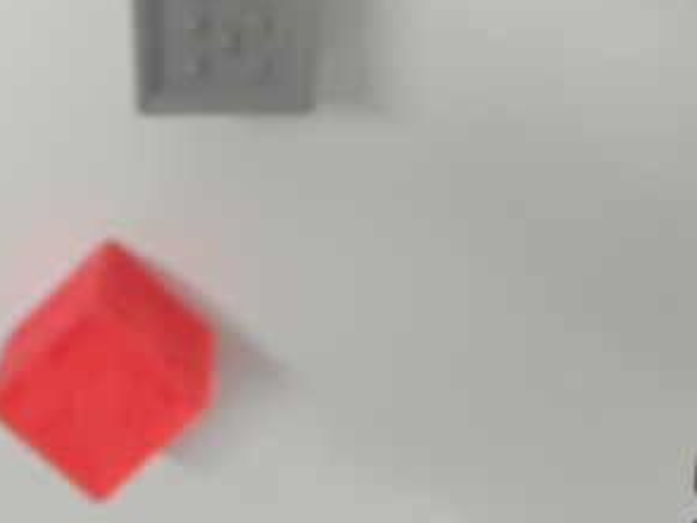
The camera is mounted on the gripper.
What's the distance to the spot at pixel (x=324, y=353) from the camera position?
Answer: 45.1 cm.
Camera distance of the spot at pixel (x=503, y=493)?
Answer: 47.8 cm.
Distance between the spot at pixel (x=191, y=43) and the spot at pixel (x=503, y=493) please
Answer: 22.3 cm.
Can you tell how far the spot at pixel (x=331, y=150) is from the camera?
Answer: 42.3 cm.
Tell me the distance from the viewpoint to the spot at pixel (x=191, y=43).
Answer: 35.4 cm.
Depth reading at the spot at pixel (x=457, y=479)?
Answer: 47.4 cm.
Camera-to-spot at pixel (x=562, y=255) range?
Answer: 44.5 cm.
